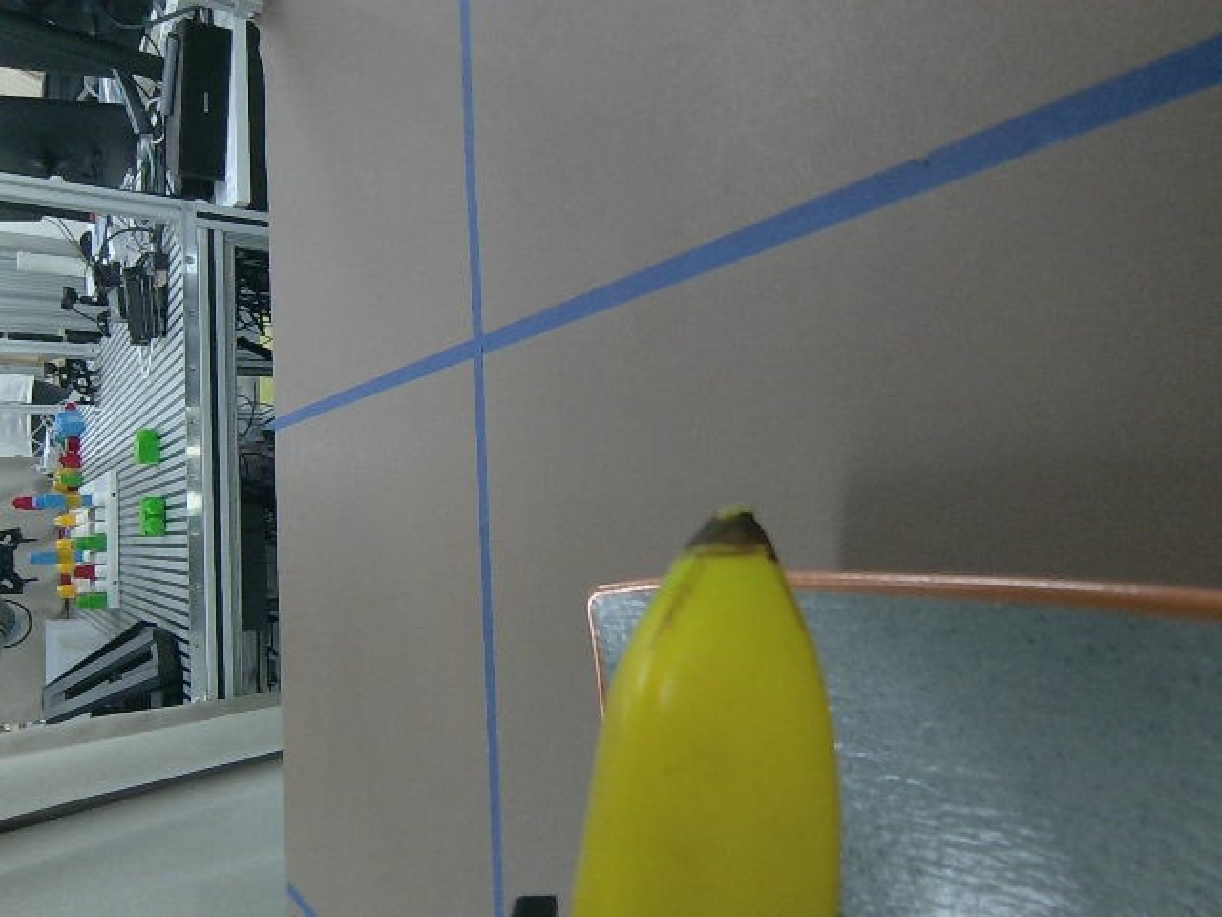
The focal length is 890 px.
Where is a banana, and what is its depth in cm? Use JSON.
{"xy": [715, 803], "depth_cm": 12.7}
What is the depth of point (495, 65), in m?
0.443
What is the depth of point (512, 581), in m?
0.436
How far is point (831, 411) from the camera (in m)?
0.270
